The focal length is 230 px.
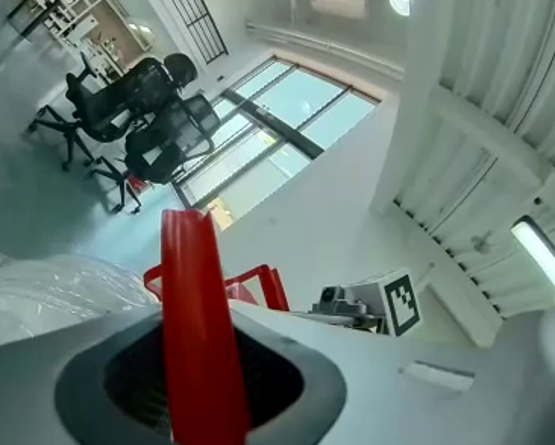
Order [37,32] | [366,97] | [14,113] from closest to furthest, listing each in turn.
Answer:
[14,113] < [37,32] < [366,97]

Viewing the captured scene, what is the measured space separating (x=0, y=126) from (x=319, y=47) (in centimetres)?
595.3

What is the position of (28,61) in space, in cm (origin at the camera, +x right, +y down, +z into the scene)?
(-242.3, -165.6, 104.3)

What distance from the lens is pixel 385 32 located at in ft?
12.340

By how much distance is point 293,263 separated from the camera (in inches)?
129.71

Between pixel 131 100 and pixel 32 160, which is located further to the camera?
pixel 131 100

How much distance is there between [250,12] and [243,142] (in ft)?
14.378

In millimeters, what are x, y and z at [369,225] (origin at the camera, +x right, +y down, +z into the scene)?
(1268, 57, 3313)

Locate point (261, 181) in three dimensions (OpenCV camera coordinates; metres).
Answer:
(-0.276, -0.754, 4.267)

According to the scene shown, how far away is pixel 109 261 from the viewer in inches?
44.02

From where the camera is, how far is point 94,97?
98.8 cm

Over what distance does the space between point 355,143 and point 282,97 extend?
2240 millimetres

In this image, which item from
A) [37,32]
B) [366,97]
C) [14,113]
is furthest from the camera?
[366,97]

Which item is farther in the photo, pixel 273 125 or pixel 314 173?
pixel 273 125

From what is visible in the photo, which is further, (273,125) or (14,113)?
(273,125)

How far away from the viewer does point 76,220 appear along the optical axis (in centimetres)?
98.6

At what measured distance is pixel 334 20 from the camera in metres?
4.364

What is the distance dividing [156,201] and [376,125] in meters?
3.780

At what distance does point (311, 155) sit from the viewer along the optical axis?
13.812 ft

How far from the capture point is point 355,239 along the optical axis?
328.5 cm

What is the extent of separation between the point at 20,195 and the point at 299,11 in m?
6.685

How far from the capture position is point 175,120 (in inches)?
56.02

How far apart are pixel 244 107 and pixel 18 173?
5.106 m
